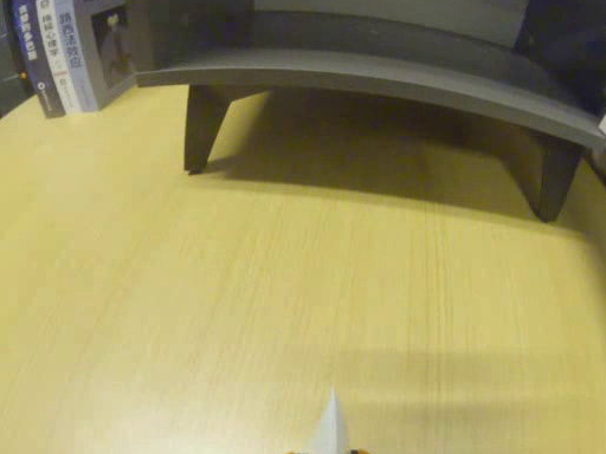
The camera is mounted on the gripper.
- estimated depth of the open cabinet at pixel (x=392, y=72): 0.241 meters.
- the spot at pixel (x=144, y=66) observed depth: 0.235 meters.
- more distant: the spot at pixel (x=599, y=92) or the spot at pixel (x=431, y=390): The spot at pixel (x=599, y=92).
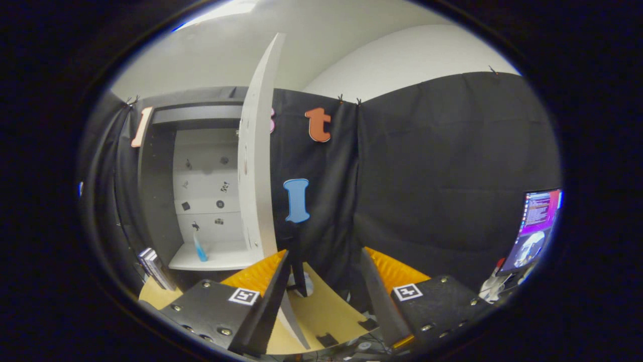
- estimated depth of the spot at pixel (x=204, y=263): 0.395 meters.
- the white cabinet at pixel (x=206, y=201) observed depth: 0.603 meters.
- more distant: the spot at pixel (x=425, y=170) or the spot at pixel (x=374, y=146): The spot at pixel (x=374, y=146).
